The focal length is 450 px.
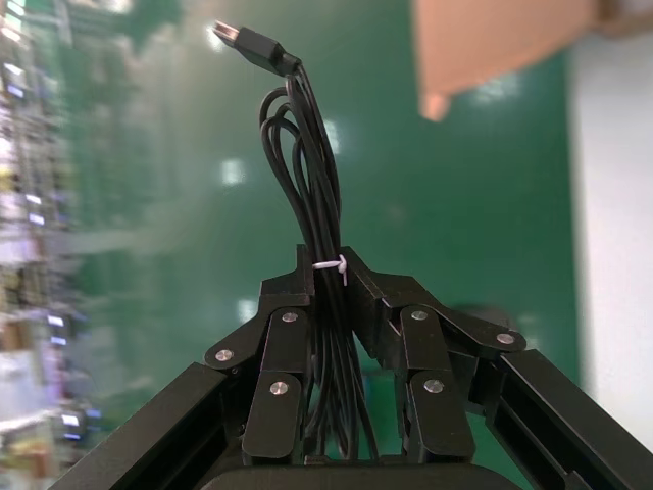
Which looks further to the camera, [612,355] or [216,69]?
[216,69]

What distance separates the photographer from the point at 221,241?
0.913 meters

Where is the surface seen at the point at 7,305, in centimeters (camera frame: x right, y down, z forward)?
(-195.6, 37.3, 257.2)

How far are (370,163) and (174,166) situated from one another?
58.1 centimetres

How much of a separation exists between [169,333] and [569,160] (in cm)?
103.7

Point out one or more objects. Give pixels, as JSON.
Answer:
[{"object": "USB plug", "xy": [248, 43]}, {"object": "tied black cable", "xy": [302, 153]}]

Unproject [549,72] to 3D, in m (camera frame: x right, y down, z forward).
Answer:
(0.221, -0.171, 0.457)

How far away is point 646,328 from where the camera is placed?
0.428 meters

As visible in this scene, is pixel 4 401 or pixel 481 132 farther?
pixel 4 401

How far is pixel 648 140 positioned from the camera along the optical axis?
40.9cm

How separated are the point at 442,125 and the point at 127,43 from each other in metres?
0.956

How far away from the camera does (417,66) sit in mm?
565

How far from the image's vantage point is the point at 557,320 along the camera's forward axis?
483 mm

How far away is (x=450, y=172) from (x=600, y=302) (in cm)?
21.3

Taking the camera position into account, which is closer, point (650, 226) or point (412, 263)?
point (650, 226)

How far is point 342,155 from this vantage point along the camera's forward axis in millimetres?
670

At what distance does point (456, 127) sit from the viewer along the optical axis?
537 millimetres

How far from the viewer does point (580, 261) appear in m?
0.461
